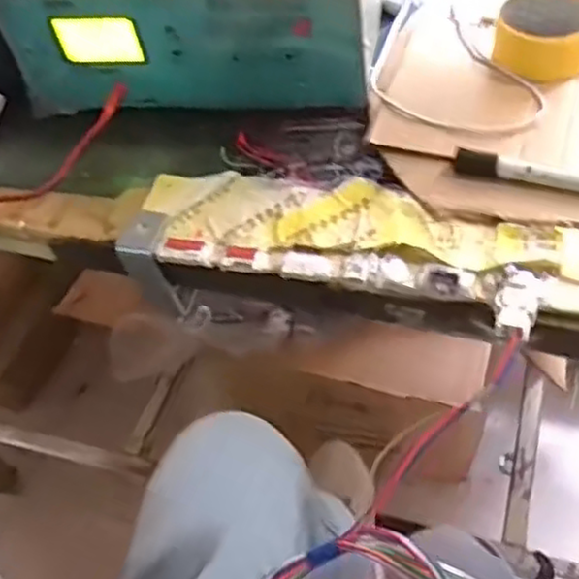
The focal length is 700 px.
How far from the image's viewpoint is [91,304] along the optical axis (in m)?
0.947

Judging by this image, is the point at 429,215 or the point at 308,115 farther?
the point at 308,115

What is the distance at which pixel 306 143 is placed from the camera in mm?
614

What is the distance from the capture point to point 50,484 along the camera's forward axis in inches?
43.37

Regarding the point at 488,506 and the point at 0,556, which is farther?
the point at 488,506

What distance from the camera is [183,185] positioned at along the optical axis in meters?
0.578

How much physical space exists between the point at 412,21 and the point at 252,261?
1.089 ft

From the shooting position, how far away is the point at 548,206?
497mm

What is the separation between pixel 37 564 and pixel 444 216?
88.4 centimetres

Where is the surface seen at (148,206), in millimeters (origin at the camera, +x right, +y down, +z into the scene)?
(-113, -68, 573)

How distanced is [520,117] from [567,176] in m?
0.093

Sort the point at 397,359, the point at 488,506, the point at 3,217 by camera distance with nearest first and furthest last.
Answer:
the point at 3,217, the point at 397,359, the point at 488,506

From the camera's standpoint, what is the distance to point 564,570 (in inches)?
34.54

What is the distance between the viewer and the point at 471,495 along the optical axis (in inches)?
47.34

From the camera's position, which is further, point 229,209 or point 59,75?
point 59,75

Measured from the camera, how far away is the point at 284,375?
1.110 m

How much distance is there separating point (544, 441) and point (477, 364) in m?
0.509

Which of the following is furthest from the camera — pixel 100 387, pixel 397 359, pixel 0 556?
pixel 100 387

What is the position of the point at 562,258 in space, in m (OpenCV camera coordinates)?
(0.188, -0.021, 0.470)

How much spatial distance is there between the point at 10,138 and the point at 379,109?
0.354 metres

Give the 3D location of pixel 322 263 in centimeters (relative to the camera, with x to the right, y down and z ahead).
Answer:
(2.4, -1.9, 50.9)

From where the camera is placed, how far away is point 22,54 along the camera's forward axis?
2.041ft

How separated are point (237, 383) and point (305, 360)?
0.308 metres
